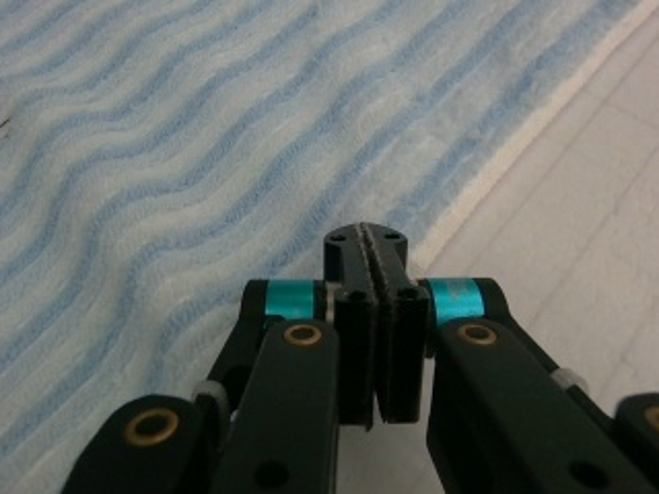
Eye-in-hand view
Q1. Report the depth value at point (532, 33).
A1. 15.5 cm

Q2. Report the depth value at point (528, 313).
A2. 11.1 cm

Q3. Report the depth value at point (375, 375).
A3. 8.1 cm

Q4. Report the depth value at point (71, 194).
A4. 12.9 cm

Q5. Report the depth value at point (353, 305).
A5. 7.5 cm

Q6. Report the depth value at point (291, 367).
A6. 6.1 cm

